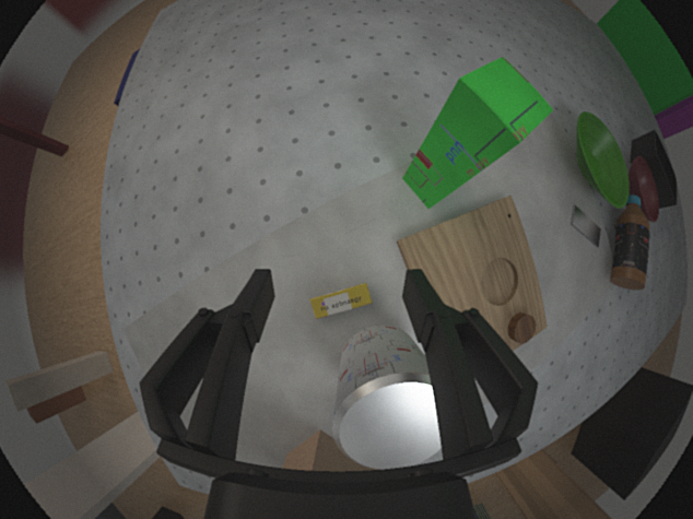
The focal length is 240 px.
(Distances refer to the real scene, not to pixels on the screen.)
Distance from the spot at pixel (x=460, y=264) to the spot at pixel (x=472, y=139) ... 13.0 cm
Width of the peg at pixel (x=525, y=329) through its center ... 3.0 cm
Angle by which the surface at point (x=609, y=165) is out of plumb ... 47 degrees
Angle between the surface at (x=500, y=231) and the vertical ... 90 degrees
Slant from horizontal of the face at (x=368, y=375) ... 89 degrees
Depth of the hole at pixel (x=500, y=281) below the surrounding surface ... 0.8 cm
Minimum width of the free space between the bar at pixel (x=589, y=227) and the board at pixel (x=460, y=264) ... 9.6 cm
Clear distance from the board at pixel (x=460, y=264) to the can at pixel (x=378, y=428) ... 1.7 cm
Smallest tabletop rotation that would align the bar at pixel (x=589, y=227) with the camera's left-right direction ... 23 degrees
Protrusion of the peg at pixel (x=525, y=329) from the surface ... 1.3 cm
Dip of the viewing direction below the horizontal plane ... 88 degrees
